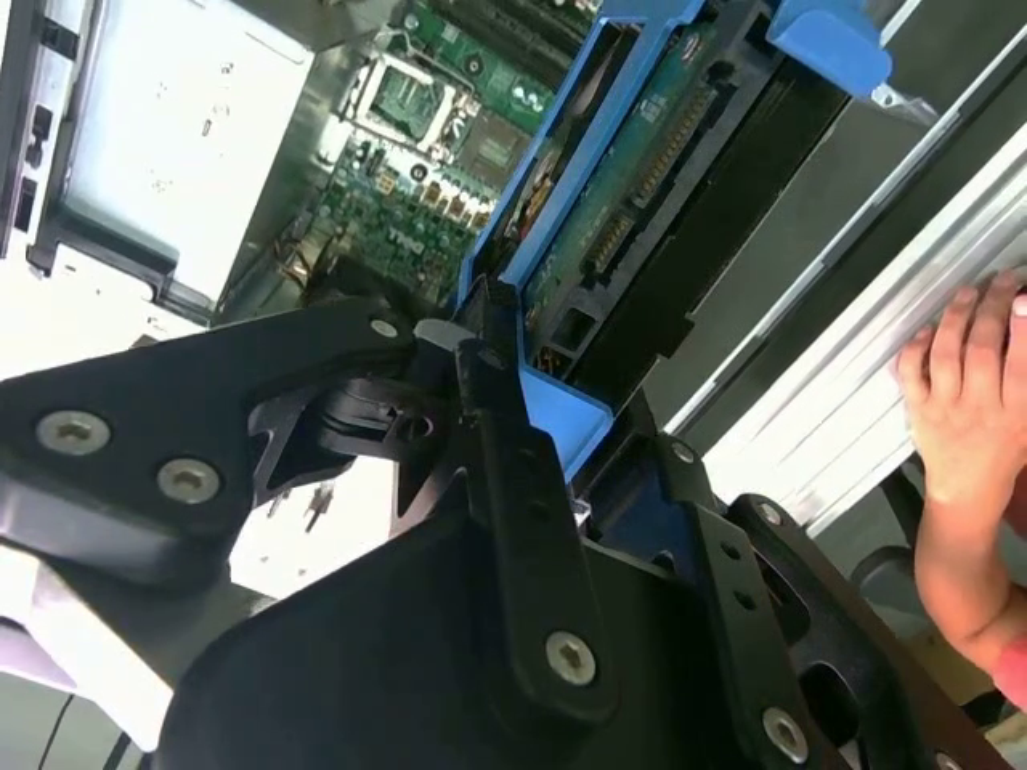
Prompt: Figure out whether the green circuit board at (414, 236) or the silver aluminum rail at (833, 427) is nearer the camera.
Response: The green circuit board, I think.

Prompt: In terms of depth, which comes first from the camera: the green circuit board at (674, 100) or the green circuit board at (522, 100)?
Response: It's the green circuit board at (674, 100).

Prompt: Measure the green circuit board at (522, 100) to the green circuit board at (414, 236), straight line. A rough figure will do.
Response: My estimate is 11cm.

